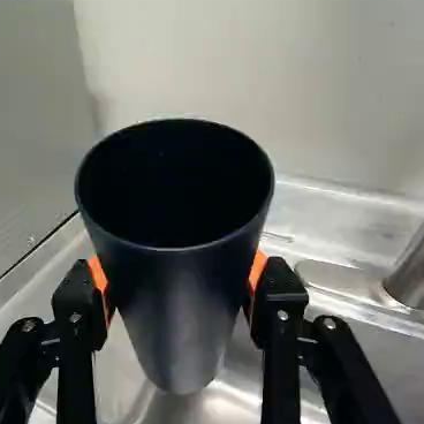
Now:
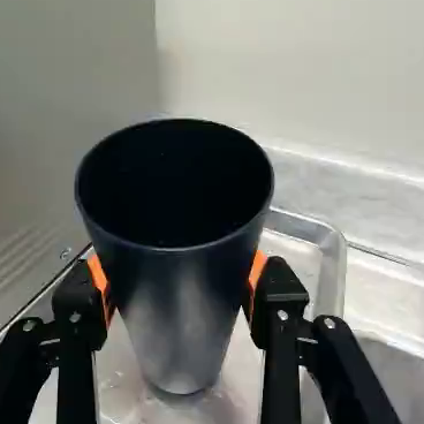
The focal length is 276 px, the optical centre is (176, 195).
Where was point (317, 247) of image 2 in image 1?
hidden
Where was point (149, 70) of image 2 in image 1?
[82, 112]
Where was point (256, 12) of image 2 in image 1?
[154, 69]
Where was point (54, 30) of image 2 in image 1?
[11, 101]
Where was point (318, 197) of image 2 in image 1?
hidden
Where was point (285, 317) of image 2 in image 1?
on the gripper
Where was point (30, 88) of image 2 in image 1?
out of view
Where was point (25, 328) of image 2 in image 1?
on the gripper
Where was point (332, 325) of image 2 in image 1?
on the gripper
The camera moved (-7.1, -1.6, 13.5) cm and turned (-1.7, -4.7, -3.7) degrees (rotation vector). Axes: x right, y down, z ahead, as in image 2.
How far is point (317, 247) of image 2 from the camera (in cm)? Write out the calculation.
Same point in image 1: hidden, so can't triangulate
Depth by eye ≈ 31.6 cm
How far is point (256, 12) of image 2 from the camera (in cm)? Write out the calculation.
Same point in image 1: (154, 69)
Lens distortion: small
Without the rotation = (154, 69) rotated by (1.7, 4.7, 3.7) degrees = (185, 59)
Disparity in x = 185 - 256 = -71 px
Pixels from centre = 185 - 176 = 9 px
Depth = (focal length · move right - pixels from centre · move ahead) / disparity = (276 · (-7.1) - 9 · 13.5) / (-71) = (-1959.6 - 121.5) / (-71) = -2081.1 / (-71) = 29.3 cm
